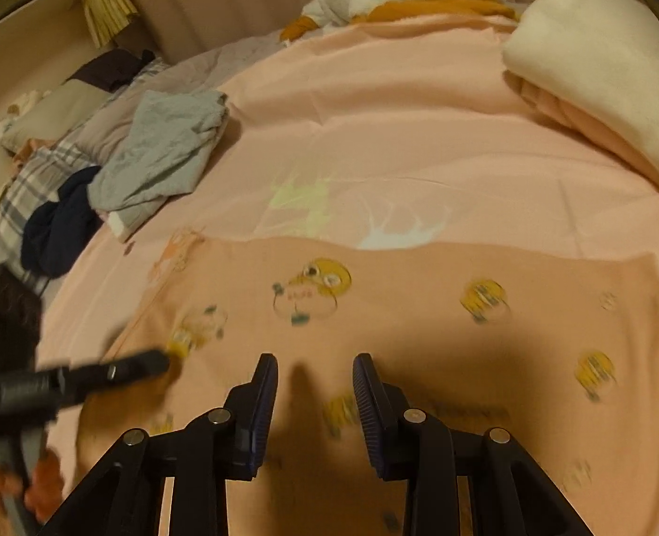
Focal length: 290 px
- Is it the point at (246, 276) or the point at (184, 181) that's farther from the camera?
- the point at (184, 181)
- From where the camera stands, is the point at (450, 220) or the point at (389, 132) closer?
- the point at (450, 220)
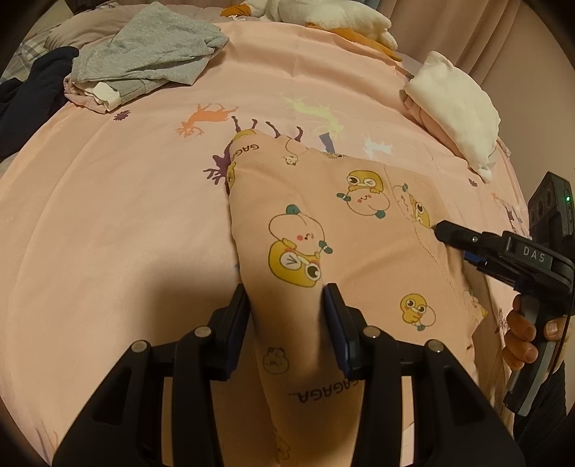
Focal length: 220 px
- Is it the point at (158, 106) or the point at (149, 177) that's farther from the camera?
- the point at (158, 106)
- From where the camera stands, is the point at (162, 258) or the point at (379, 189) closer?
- the point at (162, 258)
